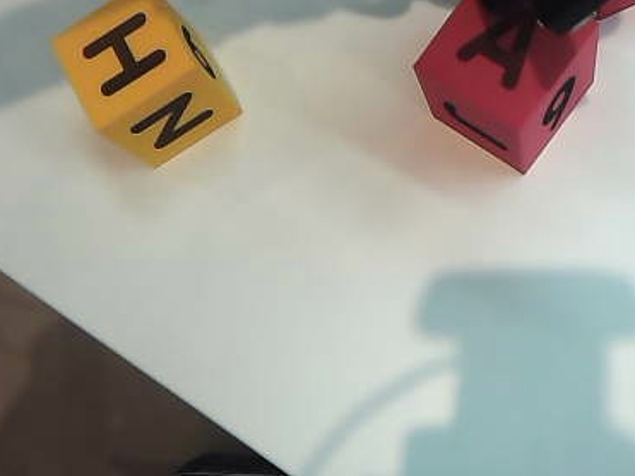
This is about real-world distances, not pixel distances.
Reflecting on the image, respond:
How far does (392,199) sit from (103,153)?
0.146m

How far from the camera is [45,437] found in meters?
1.229

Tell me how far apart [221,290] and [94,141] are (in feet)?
0.335

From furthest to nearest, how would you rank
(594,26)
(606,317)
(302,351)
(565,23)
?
1. (302,351)
2. (606,317)
3. (594,26)
4. (565,23)

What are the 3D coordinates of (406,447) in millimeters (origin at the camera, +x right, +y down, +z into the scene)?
(36, 86, 314)

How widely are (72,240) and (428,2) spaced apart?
200 millimetres

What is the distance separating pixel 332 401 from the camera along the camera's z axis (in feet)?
1.075

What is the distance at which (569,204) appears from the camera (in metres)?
0.317

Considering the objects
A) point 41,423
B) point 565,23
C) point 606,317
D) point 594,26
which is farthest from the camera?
point 41,423

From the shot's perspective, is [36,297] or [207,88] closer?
[207,88]

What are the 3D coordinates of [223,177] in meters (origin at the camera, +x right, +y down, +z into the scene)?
(-0.043, -0.028, 0.367)

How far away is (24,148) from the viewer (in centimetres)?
40.3

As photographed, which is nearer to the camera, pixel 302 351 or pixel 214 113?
pixel 302 351

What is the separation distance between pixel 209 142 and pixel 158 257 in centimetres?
5.9

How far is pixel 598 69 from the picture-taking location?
0.327 meters

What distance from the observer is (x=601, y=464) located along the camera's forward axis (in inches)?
11.44

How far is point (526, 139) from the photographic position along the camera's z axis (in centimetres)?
29.6

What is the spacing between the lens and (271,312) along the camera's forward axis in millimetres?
345

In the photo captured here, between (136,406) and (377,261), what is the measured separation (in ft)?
3.099

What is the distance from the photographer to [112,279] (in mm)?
372

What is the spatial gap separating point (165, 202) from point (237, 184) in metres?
0.036

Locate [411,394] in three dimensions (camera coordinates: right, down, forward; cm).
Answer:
(3.9, 6.5, 31.9)
